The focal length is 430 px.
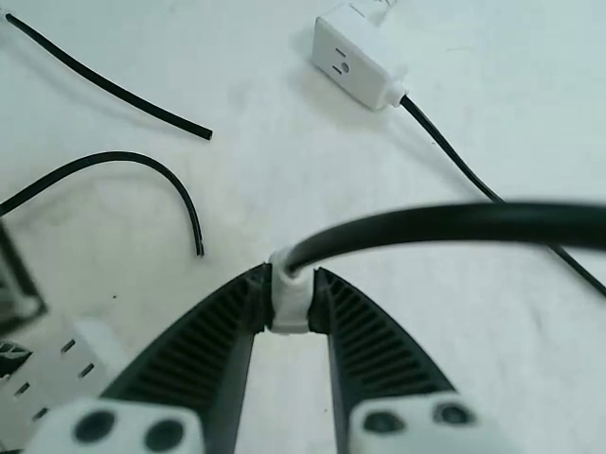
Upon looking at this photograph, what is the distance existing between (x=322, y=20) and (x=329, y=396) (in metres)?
0.171

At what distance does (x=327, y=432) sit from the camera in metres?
0.169

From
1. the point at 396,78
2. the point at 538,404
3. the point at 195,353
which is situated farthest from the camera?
the point at 396,78

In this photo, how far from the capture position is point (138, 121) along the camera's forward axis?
21.8cm

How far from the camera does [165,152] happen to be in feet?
0.694

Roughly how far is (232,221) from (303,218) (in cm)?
3.3

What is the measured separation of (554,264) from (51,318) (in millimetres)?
223

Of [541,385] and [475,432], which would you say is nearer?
[475,432]

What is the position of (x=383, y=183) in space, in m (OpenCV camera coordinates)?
(0.034, -0.021, 0.207)

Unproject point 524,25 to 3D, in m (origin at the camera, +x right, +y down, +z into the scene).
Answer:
(0.121, -0.116, 0.245)

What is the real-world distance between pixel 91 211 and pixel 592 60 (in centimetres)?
27.5

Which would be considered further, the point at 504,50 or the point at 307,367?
the point at 504,50

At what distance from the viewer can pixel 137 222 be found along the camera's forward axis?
199 millimetres

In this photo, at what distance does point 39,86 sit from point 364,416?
239mm

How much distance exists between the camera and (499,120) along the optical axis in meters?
0.221

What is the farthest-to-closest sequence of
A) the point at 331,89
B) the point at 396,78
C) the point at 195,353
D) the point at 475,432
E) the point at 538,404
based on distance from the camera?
the point at 331,89
the point at 396,78
the point at 538,404
the point at 195,353
the point at 475,432

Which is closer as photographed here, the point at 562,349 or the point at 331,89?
the point at 562,349

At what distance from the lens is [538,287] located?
0.627 ft

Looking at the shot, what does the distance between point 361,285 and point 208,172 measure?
9.1cm

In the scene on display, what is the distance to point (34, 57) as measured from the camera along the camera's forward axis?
0.758ft

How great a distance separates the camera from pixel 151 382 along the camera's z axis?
0.281 feet

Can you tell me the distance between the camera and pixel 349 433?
0.073 meters

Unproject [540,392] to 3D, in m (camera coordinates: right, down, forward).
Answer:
(0.093, 0.068, 0.176)
